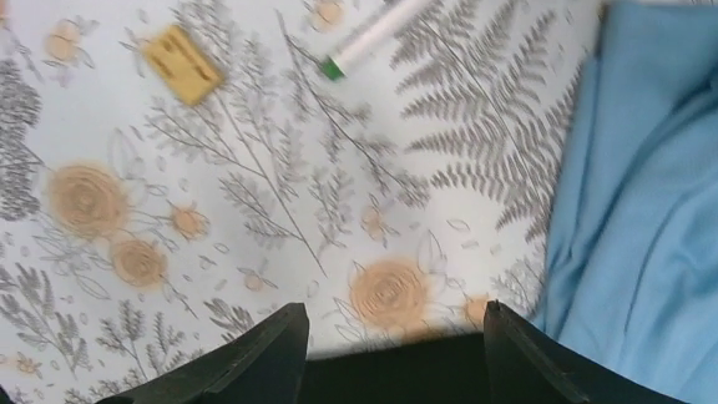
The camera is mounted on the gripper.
How far to the left or right of where the gripper is pointing is the light blue cloth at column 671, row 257?
14.6 cm right
How far to the left or right of where the gripper is pointing is the white pen?
0.3 cm left
remaining fingertip advance to the light blue cloth?
approximately 8.3 cm
